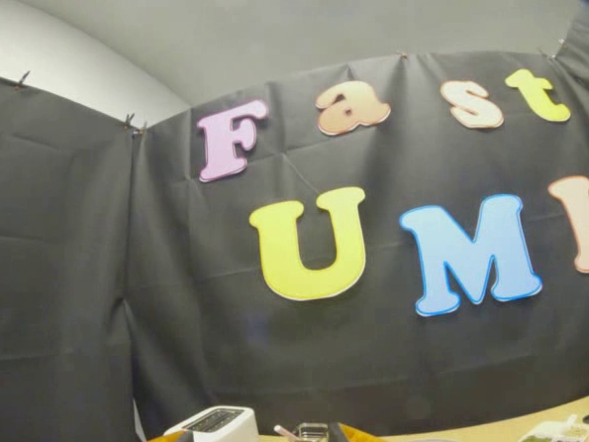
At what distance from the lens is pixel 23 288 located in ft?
2.157

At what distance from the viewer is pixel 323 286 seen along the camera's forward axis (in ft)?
2.812

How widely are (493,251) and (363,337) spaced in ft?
1.505

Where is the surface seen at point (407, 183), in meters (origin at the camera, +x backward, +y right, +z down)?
(-0.889, 0.330, -0.132)

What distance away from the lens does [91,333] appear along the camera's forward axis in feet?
2.583

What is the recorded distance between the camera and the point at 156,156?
1250mm

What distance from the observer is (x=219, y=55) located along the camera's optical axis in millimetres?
2350

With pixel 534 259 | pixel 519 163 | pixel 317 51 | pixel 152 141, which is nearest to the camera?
pixel 534 259

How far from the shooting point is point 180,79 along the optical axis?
2567 millimetres

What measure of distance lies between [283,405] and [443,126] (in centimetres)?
110.1

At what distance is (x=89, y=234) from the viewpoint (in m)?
0.962

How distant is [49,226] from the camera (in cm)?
82.9

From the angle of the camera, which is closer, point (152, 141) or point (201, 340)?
point (201, 340)

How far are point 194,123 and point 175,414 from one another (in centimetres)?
128.5

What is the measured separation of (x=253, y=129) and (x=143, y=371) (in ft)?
3.450

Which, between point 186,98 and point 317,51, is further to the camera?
point 186,98

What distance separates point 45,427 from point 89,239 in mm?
740

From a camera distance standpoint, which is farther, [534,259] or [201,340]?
[201,340]

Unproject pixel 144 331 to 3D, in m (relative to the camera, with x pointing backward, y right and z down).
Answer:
(-0.931, -0.515, 0.415)

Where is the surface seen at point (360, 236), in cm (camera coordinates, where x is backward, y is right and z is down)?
(-87.0, 18.5, 4.5)

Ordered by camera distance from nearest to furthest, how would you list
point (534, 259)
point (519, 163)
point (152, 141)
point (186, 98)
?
point (534, 259) < point (519, 163) < point (152, 141) < point (186, 98)

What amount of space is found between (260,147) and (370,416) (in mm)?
1035

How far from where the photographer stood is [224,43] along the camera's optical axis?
87.56 inches
